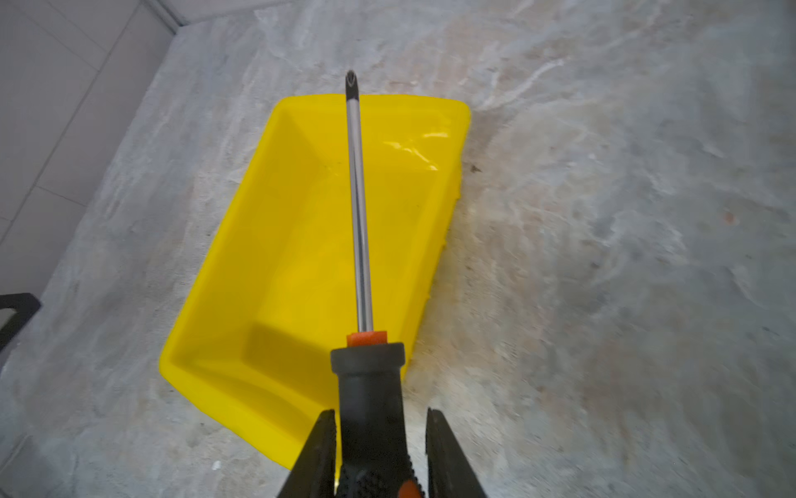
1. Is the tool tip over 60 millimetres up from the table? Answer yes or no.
Yes
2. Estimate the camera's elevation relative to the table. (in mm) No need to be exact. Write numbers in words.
Two hundred forty-three millimetres
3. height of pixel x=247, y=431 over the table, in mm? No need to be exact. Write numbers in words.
Sixty-one millimetres
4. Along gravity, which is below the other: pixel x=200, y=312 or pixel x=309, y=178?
Pixel x=309, y=178
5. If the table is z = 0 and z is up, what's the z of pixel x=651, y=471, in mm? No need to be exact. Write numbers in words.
Zero millimetres
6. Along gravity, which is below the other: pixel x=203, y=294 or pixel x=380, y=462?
Pixel x=203, y=294
